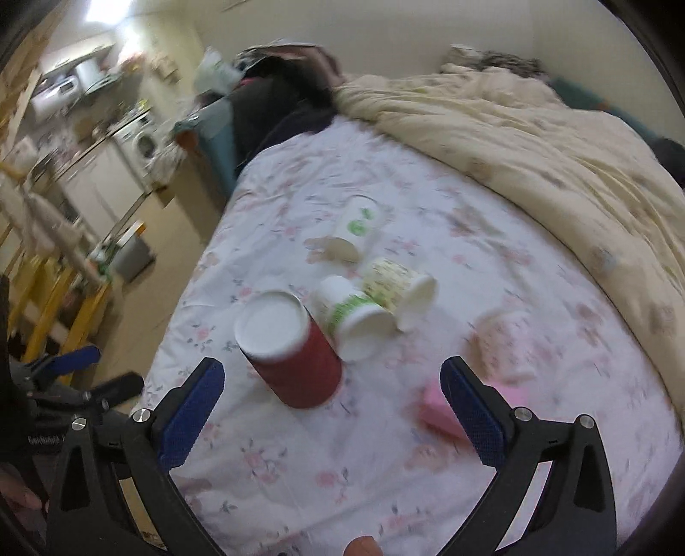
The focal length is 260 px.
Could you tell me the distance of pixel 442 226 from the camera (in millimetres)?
393

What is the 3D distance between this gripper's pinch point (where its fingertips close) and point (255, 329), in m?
0.082

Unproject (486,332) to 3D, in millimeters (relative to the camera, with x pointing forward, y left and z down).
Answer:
(233, -158, 49)

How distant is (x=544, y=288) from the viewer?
273 millimetres

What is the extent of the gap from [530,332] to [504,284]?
115 mm

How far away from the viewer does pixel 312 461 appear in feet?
0.723

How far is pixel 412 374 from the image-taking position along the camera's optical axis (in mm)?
264

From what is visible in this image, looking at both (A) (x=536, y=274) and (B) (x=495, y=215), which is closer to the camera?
(A) (x=536, y=274)

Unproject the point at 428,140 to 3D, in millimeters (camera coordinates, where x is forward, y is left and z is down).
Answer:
(493, -214, -320)

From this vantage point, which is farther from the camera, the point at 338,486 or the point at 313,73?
the point at 313,73

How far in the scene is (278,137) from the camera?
0.719 meters

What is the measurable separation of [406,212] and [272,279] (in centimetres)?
24.6

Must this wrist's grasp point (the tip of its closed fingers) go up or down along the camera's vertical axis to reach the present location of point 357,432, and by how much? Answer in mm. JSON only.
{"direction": "down", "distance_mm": 112}

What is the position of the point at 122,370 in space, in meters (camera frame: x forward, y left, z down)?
(0.886, 0.966, 0.394)

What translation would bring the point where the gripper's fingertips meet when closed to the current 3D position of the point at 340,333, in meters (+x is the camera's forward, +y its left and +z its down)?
(0.120, -0.007, 0.010)

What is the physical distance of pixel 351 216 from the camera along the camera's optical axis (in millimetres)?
354

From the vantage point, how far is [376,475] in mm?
200

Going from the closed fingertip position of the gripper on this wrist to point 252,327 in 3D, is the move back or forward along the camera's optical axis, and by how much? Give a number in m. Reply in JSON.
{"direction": "forward", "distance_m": 0.060}

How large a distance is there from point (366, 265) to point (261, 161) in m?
0.421

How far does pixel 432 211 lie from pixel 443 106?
409 millimetres

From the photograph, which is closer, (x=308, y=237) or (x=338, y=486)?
(x=338, y=486)

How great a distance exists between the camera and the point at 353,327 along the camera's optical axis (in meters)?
0.245

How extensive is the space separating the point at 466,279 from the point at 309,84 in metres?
1.036

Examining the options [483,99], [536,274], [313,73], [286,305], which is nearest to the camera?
[286,305]

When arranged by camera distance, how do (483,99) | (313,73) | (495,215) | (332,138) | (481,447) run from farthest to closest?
(313,73), (483,99), (332,138), (495,215), (481,447)

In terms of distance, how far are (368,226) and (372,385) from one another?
206 millimetres

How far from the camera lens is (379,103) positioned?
2.028 ft
